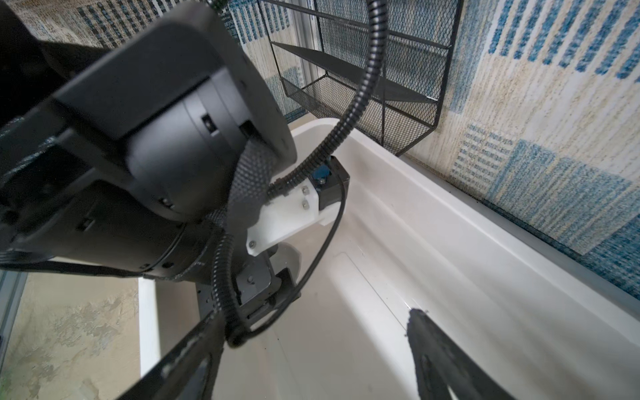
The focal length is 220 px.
Prompt: Looking at this photo, what's the depth of point (478, 279), in mm? Digits only.
Response: 175

Prompt: Which is farther away in this picture, point (104, 116) or point (555, 97)?
Response: point (555, 97)

Prompt: Please report the distance between the lens and point (507, 37). I need it in mm. Digits only.
Response: 267

Prompt: In this photo, does point (75, 21) lie less than 700mm from the point the shot was taken from? Answer yes or no.
Response: yes

